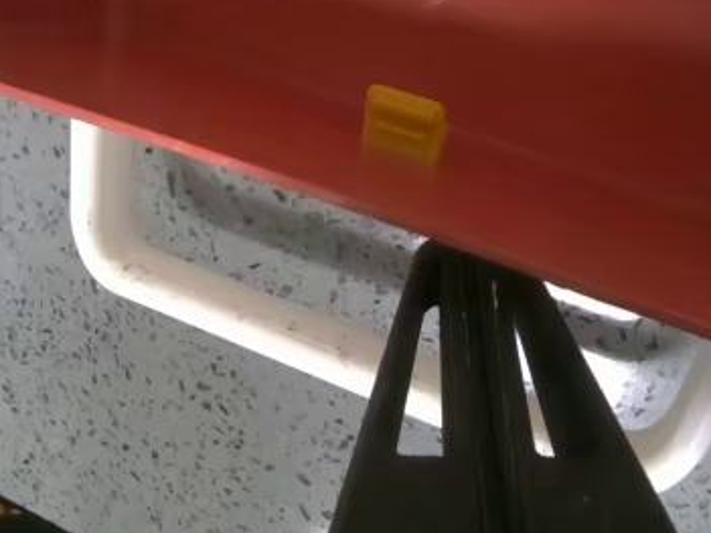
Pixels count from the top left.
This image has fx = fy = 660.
(1) From the viewpoint of this shot, is the handle bar at column 179, row 292 under 3 inches away? Return a boolean.
Solution: false
(2) Work out whether the point at column 49, row 337 or the point at column 183, row 159 is the more distant one. Answer in a sentence.
Solution: Measured from the camera, the farther of the point at column 49, row 337 and the point at column 183, row 159 is the point at column 49, row 337.
(3) depth check: the point at column 213, row 319 vs the point at column 681, row 268, which is farther
Answer in a sentence.
Solution: Of the point at column 213, row 319 and the point at column 681, row 268, the one sitting further away is the point at column 213, row 319.
